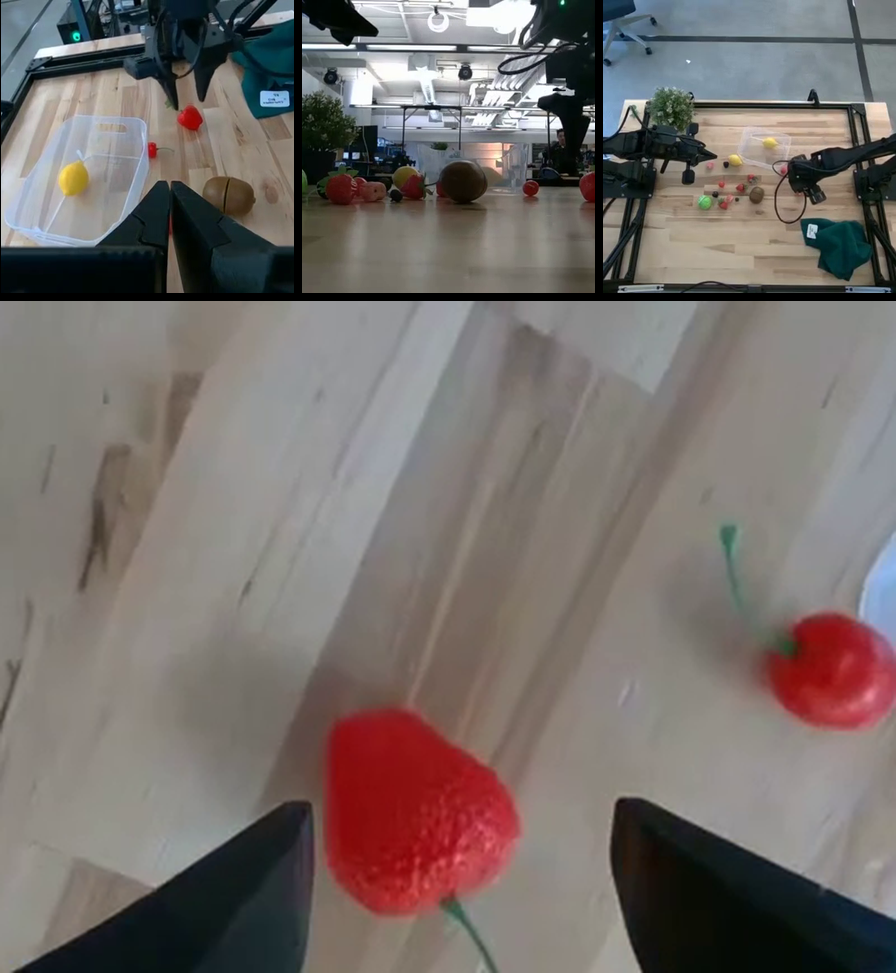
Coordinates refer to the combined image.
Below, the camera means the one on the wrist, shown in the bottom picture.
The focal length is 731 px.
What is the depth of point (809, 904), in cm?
7.3
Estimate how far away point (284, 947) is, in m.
0.09
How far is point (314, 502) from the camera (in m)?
0.16
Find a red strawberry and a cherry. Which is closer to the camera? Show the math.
Red strawberry: pixel (419, 814), depth ≈ 13.2 cm
Cherry: pixel (834, 668), depth ≈ 15.4 cm
Compare the depths: 13.2 < 15.4
Answer: red strawberry
